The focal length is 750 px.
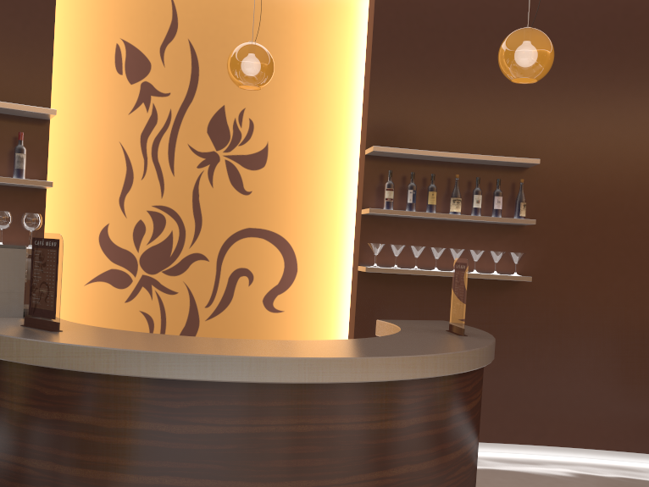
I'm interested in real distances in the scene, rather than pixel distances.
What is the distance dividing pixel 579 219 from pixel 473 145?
998 mm

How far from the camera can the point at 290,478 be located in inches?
114

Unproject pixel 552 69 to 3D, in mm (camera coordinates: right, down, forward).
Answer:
(1747, -1327, 5756)

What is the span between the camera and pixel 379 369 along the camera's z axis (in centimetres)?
299

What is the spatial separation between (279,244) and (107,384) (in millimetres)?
3422

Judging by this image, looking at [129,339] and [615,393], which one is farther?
[615,393]

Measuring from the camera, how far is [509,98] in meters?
5.75

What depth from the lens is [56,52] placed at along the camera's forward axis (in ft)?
18.6

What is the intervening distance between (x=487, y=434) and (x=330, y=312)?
5.33 feet

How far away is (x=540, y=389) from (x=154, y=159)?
137 inches

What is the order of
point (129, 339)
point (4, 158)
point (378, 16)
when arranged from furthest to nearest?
point (378, 16), point (4, 158), point (129, 339)

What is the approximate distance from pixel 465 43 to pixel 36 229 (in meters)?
3.35

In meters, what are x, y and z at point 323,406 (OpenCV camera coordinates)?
(0.00, 0.64, 2.93)

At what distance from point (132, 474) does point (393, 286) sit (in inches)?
123

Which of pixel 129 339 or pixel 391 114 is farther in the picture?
pixel 391 114

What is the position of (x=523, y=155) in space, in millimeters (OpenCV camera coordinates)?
(1524, -675, 5751)

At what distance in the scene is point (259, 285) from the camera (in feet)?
20.2

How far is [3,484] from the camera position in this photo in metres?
3.04

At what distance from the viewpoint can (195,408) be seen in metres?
2.83

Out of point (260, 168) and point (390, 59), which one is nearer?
point (390, 59)

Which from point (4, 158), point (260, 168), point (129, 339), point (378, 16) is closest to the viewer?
point (129, 339)

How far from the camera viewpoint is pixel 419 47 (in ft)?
18.7

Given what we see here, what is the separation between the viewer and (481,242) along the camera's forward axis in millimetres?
5738
